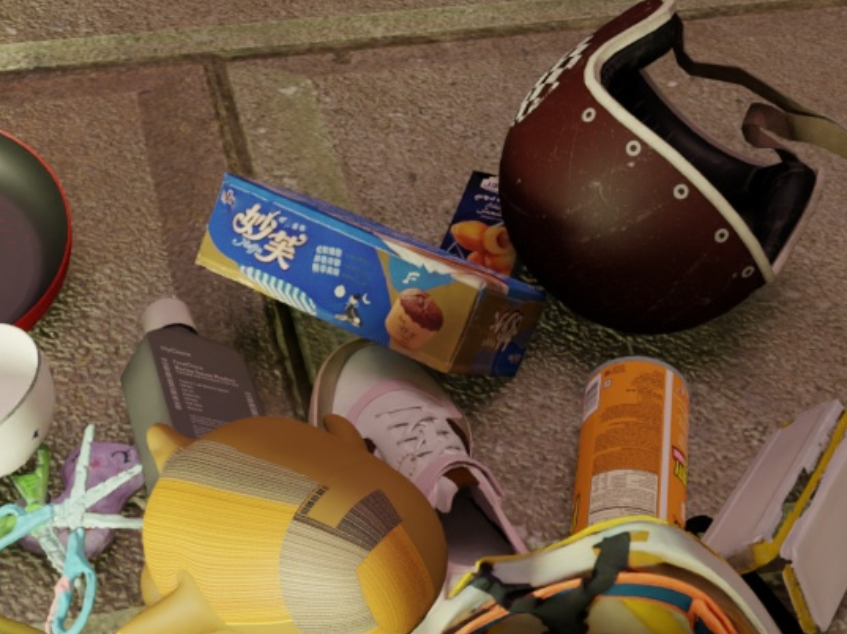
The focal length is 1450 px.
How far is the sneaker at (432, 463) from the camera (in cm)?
92.7
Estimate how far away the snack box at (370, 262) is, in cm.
102.4
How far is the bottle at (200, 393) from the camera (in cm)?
98.7
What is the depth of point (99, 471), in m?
0.932
